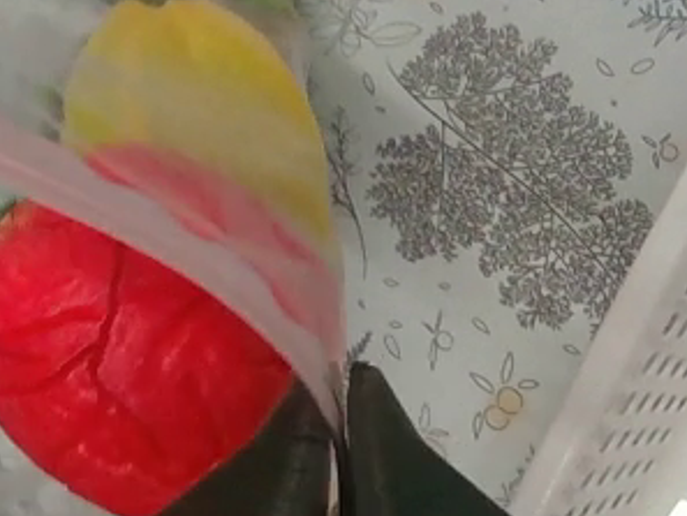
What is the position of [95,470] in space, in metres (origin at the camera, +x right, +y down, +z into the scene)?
(-0.042, 0.036, 0.154)

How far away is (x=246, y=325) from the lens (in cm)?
15.5

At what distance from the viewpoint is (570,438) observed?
0.22 m

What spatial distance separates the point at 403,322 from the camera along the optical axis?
1.102ft

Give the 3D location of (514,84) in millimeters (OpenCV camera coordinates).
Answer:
(59, -60, 316)

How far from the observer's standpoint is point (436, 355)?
0.33 metres

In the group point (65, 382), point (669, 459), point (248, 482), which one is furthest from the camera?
point (669, 459)

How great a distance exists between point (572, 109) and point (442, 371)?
0.10 m

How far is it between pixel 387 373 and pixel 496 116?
101 millimetres

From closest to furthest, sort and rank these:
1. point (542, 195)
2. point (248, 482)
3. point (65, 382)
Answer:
point (248, 482) < point (65, 382) < point (542, 195)

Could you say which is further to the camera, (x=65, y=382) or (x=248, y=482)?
(x=65, y=382)

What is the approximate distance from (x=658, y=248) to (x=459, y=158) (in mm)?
126

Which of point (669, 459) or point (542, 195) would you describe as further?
point (542, 195)

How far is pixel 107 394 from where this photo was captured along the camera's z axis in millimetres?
152

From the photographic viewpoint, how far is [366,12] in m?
0.34

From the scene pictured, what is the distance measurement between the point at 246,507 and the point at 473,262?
24.4cm

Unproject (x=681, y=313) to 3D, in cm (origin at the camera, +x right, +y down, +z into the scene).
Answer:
(8.4, 1.4, 22.6)

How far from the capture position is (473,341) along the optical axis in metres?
0.32

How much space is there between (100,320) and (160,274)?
0.041 feet

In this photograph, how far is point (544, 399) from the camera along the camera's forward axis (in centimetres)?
31.0

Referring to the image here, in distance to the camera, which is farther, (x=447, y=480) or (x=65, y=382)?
(x=65, y=382)

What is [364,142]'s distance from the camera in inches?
13.55
